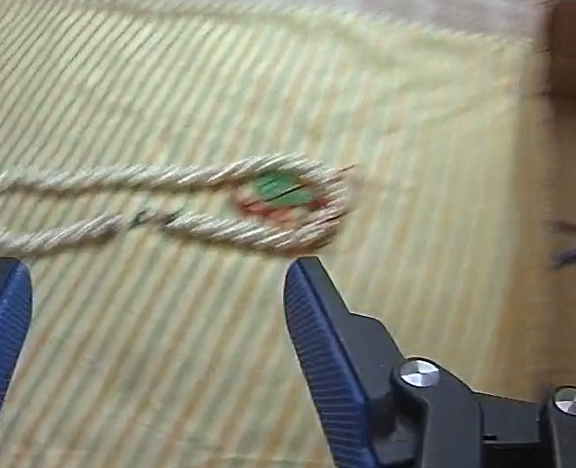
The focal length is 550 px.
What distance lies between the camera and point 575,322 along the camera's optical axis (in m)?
0.218

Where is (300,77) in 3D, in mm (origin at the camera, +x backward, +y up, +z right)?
(-290, 84, 8)

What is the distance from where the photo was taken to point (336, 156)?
267 mm

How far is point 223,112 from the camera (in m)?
0.283

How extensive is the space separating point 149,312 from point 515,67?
0.775ft

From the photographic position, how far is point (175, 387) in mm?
220

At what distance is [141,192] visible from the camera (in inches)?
10.37

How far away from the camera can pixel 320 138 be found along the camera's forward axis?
27.2cm

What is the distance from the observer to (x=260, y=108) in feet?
0.930

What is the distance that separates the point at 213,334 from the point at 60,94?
0.569 ft

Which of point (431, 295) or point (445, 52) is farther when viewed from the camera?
point (445, 52)

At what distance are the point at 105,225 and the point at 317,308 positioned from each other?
175mm

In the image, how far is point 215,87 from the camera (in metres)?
0.290

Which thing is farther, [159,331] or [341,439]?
[159,331]

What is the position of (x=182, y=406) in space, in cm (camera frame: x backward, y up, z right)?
(-21.7, -7.2, -4.0)

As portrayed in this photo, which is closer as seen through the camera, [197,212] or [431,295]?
[431,295]

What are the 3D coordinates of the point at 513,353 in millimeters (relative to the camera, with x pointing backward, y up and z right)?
(-195, -48, 87)

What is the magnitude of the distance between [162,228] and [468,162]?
0.499ft

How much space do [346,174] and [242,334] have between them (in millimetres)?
90

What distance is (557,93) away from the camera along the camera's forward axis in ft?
0.878

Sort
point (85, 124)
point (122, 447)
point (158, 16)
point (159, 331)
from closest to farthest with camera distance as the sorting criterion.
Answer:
point (122, 447) → point (159, 331) → point (85, 124) → point (158, 16)

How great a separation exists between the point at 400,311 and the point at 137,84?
0.190 meters

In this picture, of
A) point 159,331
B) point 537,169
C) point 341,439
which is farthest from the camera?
point 159,331
